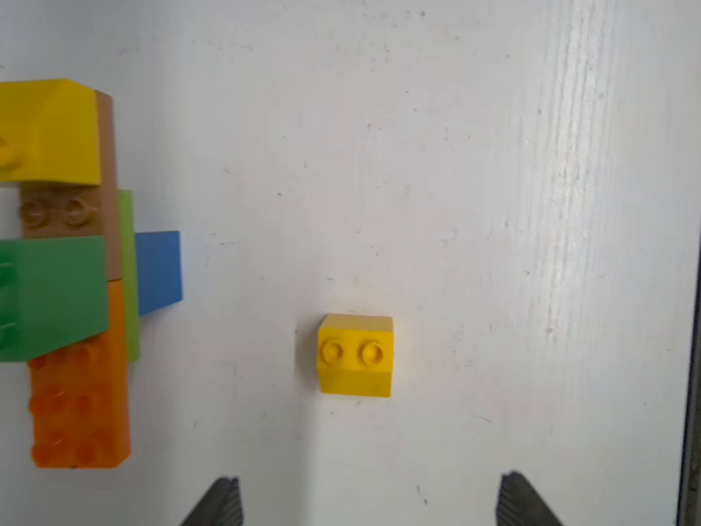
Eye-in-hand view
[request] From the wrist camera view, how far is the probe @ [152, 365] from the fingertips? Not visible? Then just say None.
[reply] None
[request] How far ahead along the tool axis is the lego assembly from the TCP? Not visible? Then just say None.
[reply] About 50 millimeters
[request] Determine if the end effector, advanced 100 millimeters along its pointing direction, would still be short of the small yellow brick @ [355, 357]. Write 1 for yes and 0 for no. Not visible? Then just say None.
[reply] 0
